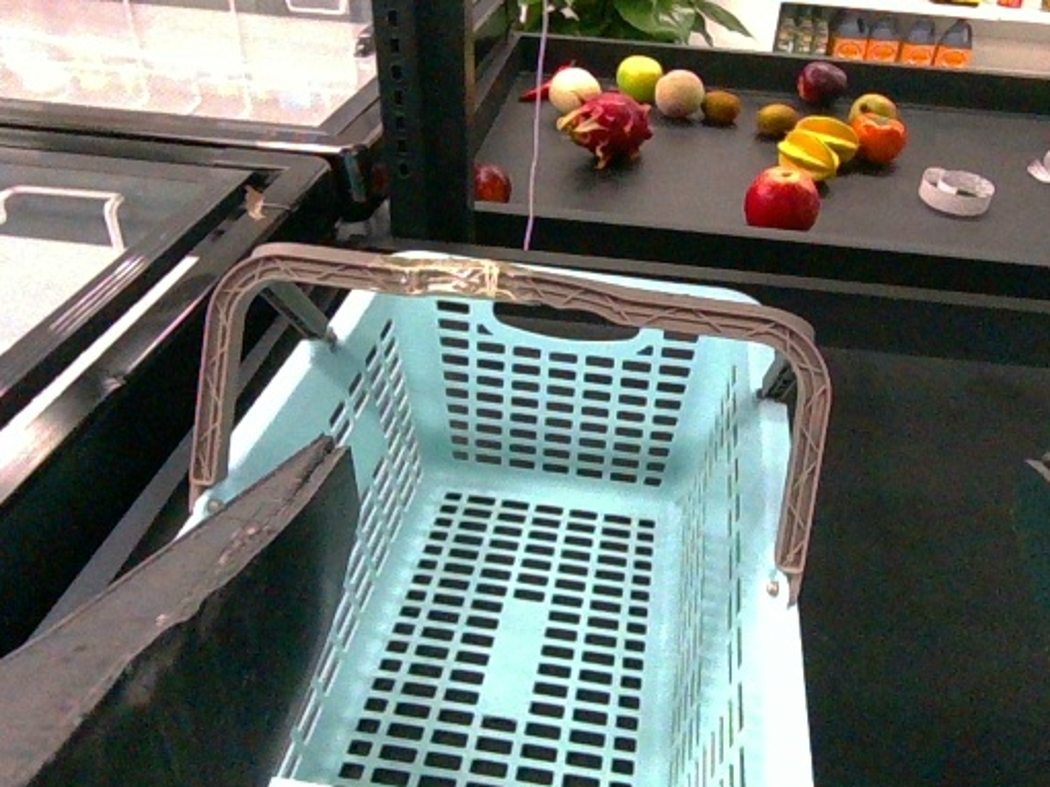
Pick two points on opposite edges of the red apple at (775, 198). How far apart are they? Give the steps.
Real span: about 9.4 cm
Edges: (746, 198), (818, 198)
Span in pixels = 818 - 746 = 72 px
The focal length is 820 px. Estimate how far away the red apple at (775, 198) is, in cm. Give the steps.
Distance from the camera = focal length * real span / span in pixels = 820 * 9.4 / 72 = 107.1 cm
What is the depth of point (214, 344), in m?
0.39
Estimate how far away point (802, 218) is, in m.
1.08
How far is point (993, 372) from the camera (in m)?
0.89
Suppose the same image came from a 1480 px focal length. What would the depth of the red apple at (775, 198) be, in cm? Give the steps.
Distance from the camera = focal length * real span / span in pixels = 1480 * 9.4 / 72 = 193.2 cm
